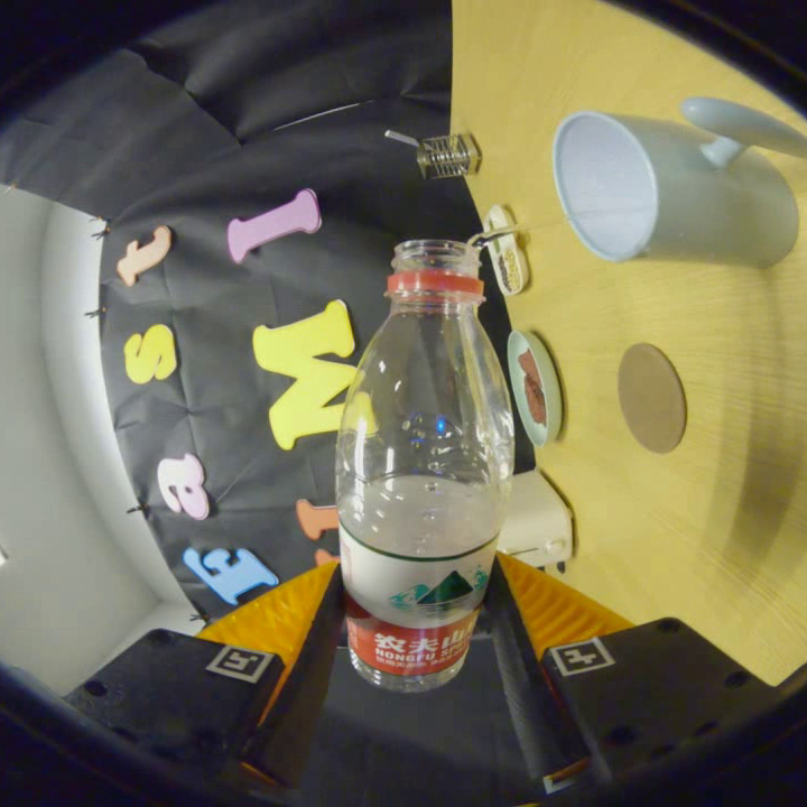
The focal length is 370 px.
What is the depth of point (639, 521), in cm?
31.1
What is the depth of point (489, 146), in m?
0.430
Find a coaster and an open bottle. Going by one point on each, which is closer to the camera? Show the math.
Coaster: at (651, 397), depth ≈ 26.3 cm
Open bottle: at (419, 471), depth ≈ 9.4 cm
Depths: 9.4 < 26.3
Closer: open bottle
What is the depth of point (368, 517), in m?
0.098
